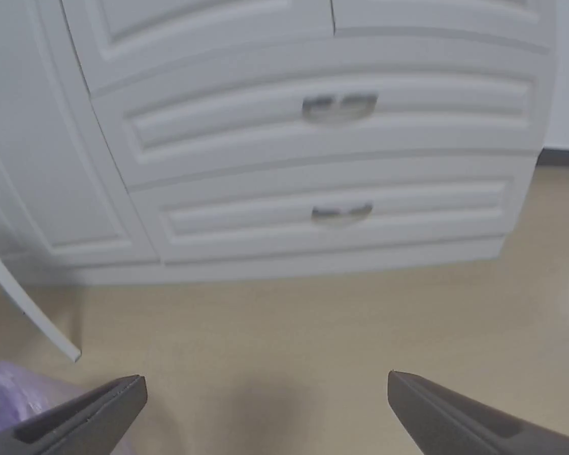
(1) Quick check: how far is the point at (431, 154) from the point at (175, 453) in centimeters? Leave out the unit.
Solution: 62.2
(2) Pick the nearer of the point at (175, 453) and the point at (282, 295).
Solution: point at (175, 453)
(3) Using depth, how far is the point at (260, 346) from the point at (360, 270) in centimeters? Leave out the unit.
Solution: 26.9
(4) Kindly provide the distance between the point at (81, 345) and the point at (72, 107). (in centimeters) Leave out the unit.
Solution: 50.5
